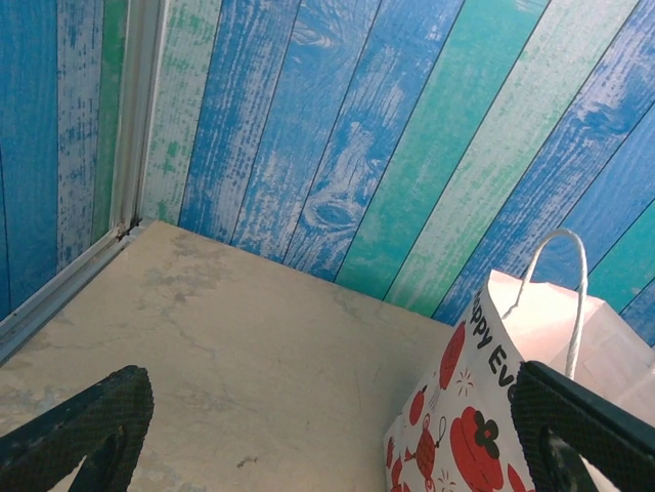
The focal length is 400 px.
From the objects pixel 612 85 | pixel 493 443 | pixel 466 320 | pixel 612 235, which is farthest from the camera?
pixel 612 235

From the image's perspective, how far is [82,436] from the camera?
0.071 meters

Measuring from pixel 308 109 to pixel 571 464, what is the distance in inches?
21.68

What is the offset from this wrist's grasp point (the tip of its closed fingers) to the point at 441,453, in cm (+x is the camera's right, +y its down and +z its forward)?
(8.7, 12.9, 21.5)

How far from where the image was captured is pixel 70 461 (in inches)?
2.67

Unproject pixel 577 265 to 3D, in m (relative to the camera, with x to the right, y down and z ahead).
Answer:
(0.406, 0.032, 0.648)

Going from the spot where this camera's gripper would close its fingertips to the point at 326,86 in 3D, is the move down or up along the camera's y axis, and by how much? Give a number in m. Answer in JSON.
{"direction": "up", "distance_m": 0.254}

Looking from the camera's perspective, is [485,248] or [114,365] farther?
[485,248]

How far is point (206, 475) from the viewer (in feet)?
1.229

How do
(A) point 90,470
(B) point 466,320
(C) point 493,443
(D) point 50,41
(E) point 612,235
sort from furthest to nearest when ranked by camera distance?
(E) point 612,235 → (D) point 50,41 → (B) point 466,320 → (C) point 493,443 → (A) point 90,470

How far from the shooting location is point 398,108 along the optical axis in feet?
1.830

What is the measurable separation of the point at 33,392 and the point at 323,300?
38.4 centimetres

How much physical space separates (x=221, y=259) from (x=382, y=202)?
0.884ft

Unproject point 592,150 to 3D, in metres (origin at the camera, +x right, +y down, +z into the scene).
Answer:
(0.371, -0.136, 0.558)

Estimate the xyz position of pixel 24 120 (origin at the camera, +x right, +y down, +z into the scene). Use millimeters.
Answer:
(-301, -124, 389)

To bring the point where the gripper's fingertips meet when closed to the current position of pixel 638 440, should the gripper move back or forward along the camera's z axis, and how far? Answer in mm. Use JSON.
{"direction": "back", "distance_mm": 36}

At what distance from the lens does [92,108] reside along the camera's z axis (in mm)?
492

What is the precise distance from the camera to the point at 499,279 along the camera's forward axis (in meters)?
0.335

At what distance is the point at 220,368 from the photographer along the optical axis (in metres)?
0.474

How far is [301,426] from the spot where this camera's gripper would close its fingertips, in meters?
0.393

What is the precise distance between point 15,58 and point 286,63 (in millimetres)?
302

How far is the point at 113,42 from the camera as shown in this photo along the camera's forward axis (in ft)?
1.589

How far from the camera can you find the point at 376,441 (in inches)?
18.42

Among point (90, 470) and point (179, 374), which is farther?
point (179, 374)

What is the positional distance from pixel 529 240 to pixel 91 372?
0.627m

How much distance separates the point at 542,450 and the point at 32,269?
0.584 metres
